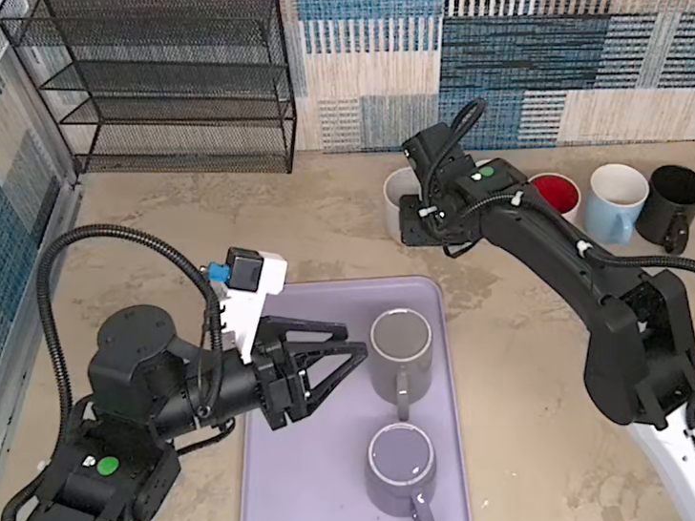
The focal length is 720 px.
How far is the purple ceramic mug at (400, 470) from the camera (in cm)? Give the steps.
Real span ≈ 10.5 cm
Edge pixels: (400, 421), (400, 518)
Apparent span = 518 − 421 = 97 px
Depth = focal length × real span ÷ apparent span = 720 × 10.5 ÷ 97 = 77.9 cm
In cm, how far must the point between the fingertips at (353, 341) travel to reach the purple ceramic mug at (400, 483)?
21.7
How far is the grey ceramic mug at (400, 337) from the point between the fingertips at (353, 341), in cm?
21.4
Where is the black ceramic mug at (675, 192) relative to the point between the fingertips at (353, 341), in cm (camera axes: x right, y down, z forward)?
44.6, -15.6, 37.1
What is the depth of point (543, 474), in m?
0.892
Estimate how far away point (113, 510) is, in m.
0.519
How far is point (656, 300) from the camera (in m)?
0.680
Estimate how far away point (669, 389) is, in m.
0.667
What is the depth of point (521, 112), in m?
1.221
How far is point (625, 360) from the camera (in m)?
0.637
